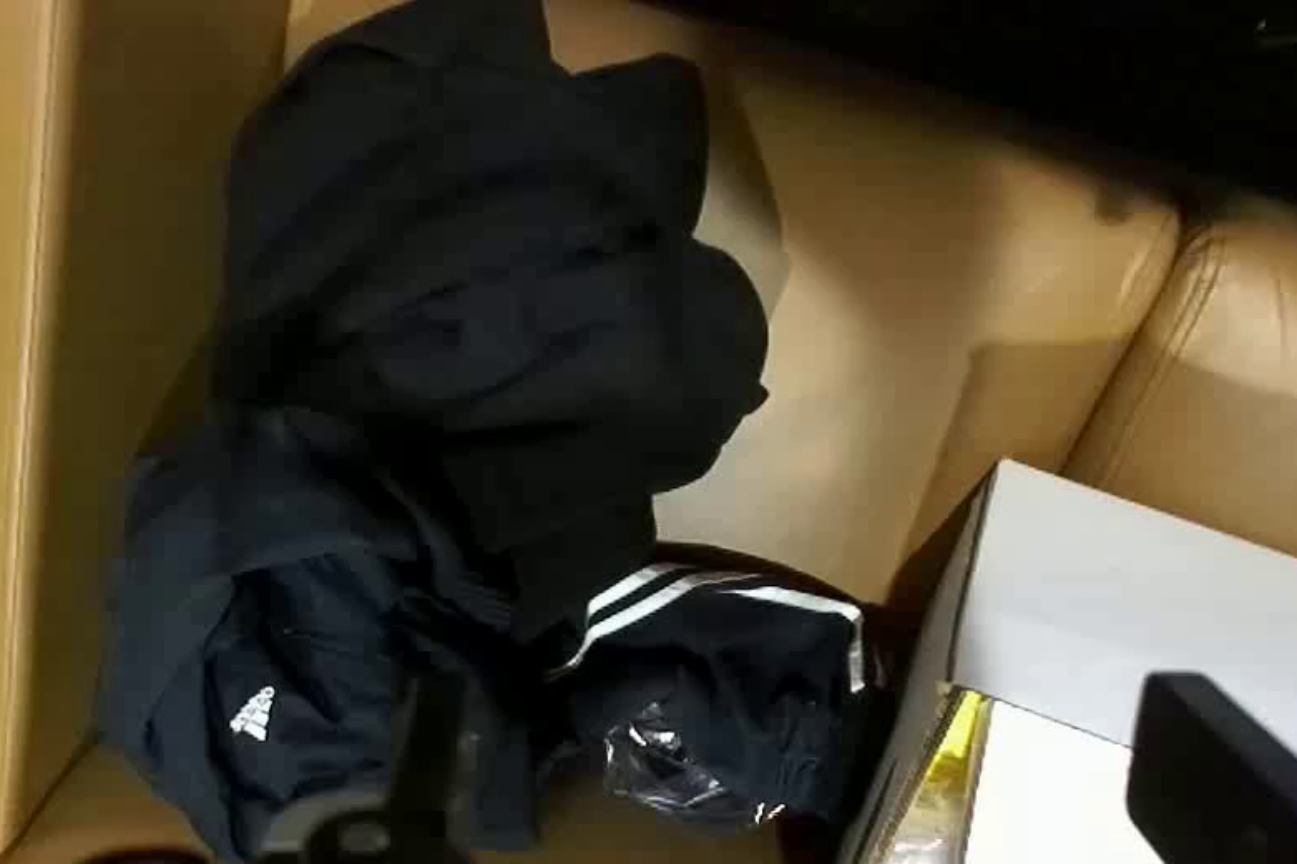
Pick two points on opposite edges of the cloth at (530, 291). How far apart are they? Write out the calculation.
Physical size ≈ 33.8 cm
Opposite edges: (279, 90), (722, 446)
Size in pixels = √((722 - 279)² + (446 - 90)²) = 568 px
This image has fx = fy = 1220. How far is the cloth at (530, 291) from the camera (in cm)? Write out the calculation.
Distance = focal length × physical size / size in pixels = 1220 × 33.8 / 568 = 72.6 cm
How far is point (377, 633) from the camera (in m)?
0.692
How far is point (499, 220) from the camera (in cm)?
67.6
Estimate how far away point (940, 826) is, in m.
0.793
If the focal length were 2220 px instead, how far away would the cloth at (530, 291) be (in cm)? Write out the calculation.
Distance = focal length × physical size / size in pixels = 2220 × 33.8 / 568 = 132.1 cm
